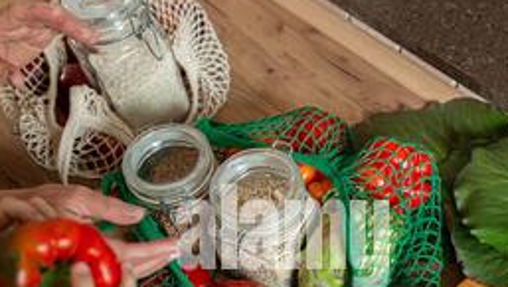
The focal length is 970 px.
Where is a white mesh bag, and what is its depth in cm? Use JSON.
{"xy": [93, 111], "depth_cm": 105.1}
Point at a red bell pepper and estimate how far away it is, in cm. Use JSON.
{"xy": [48, 276], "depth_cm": 74.4}
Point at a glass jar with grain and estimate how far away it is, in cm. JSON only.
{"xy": [127, 50], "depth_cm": 103.9}
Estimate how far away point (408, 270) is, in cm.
103.2
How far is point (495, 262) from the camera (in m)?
1.058
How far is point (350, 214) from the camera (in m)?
0.984
